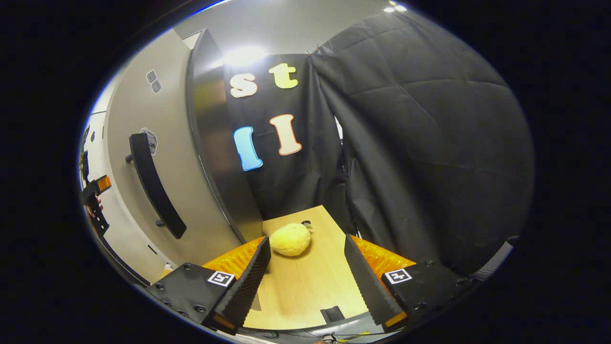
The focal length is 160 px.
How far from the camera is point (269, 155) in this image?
98.1 centimetres

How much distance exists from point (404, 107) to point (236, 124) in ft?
3.13

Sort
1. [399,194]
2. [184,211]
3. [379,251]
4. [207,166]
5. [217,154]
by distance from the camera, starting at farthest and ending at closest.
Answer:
[399,194]
[217,154]
[207,166]
[184,211]
[379,251]

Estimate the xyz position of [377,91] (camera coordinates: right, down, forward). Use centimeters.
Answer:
(32.3, -43.3, 54.0)

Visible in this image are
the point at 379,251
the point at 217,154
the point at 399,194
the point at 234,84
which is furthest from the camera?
the point at 234,84

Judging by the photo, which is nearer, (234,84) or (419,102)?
(419,102)

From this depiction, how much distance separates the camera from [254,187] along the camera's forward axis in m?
0.96

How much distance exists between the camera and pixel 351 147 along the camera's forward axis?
3.102 feet

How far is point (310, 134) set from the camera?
107.6cm

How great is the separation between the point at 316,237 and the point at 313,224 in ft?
0.35

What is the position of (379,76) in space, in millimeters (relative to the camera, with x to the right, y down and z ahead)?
(328, -510, 484)

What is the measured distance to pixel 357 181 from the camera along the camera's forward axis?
0.95 m

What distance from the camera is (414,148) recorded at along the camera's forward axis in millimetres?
472

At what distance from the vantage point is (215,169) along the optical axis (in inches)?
13.07

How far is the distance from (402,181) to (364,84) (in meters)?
0.57

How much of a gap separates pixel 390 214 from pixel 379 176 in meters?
0.23

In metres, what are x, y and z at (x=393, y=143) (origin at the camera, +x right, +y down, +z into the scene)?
(0.383, -0.160, 0.583)

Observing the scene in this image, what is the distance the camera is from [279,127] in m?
0.99

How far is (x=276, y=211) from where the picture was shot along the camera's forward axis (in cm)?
104.2

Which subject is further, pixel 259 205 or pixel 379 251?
pixel 259 205

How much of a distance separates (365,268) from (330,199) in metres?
1.06

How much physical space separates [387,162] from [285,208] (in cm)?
76.1

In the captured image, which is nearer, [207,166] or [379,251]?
[379,251]
